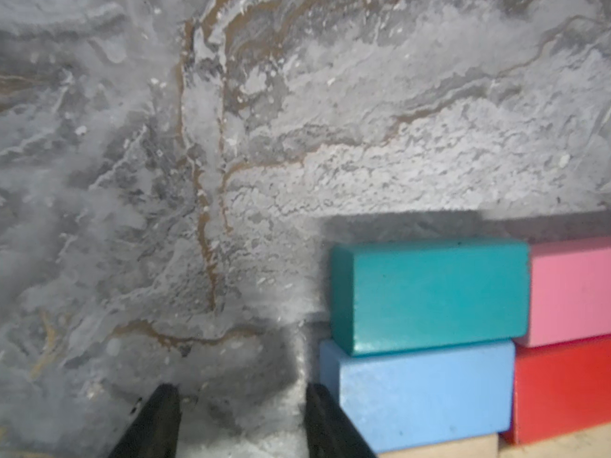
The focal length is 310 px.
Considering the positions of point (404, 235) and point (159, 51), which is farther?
point (404, 235)

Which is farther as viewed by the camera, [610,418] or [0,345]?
[610,418]

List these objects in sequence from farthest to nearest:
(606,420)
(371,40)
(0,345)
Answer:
1. (606,420)
2. (371,40)
3. (0,345)

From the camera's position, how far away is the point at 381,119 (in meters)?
0.109

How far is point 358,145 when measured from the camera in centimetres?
10.7

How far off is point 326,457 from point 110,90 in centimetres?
10.9

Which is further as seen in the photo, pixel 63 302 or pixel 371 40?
pixel 371 40

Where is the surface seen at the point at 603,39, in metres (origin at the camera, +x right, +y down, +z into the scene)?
(0.104, -0.064, 0.136)

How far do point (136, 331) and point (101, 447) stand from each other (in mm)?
36

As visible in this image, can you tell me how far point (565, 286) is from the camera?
120 millimetres

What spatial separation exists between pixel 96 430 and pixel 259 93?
0.356 feet

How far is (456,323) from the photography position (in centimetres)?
10.7

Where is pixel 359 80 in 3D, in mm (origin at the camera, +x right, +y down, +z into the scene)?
(16, -44, 104)

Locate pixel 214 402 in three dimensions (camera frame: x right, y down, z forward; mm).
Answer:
(-30, 52, 98)

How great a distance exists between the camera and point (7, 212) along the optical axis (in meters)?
0.072

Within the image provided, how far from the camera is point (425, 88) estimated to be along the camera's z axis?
113 millimetres

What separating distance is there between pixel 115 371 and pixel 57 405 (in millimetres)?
19

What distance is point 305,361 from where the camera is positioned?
108 mm

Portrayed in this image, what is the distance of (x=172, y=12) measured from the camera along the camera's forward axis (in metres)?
0.083

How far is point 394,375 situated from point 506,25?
11.5 centimetres

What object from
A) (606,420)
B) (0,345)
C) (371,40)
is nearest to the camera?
(0,345)

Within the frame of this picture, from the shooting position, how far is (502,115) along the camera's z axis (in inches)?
4.89

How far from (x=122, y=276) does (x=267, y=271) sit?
0.044 m
